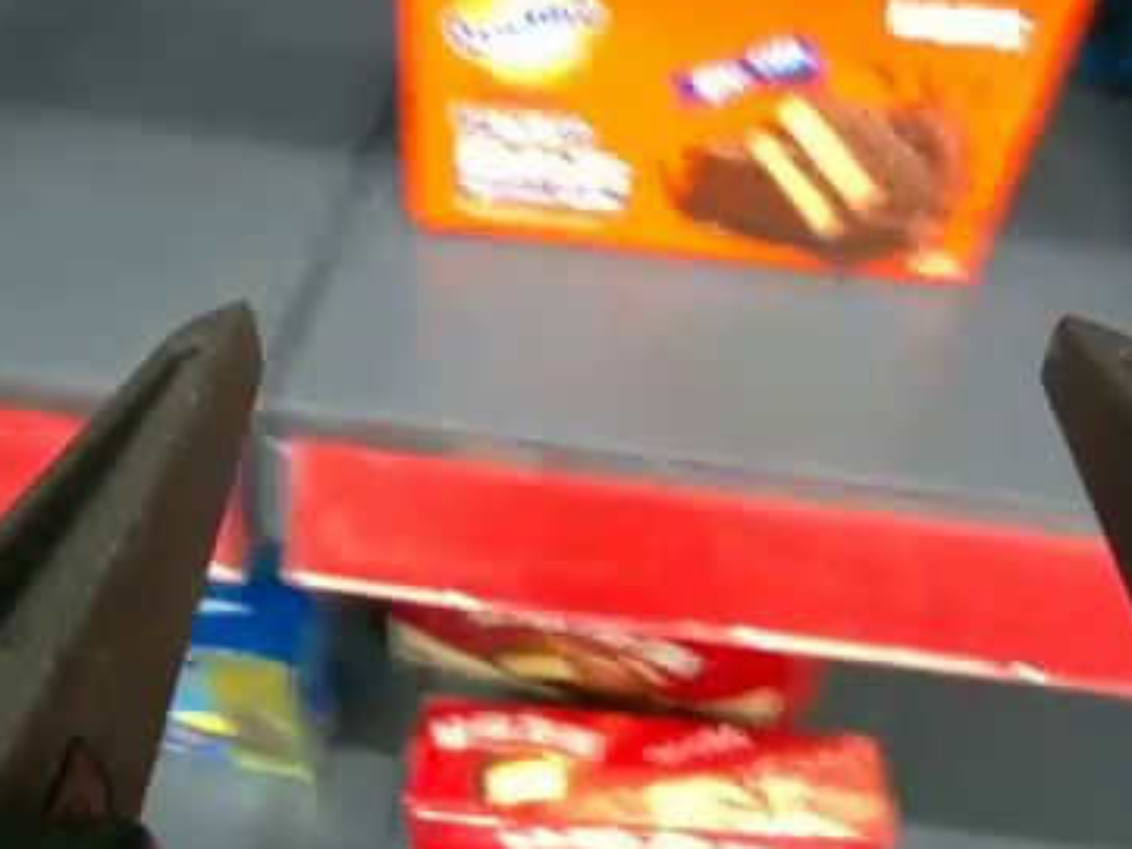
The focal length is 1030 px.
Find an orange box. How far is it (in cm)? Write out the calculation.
Position in the image: (735, 73)
Opposite edges: (401, 36), (1049, 104)
Size in pixels = √((1049 - 401)² + (104 - 36)²) = 652 px
Physical size ≈ 18.3 cm
Distance = focal length · physical size / size in pixels = 1030 · 18.3 / 652 = 28.9 cm
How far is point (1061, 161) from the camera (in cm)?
39.5
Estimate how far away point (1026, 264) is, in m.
0.345
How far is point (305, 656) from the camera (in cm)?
57.4
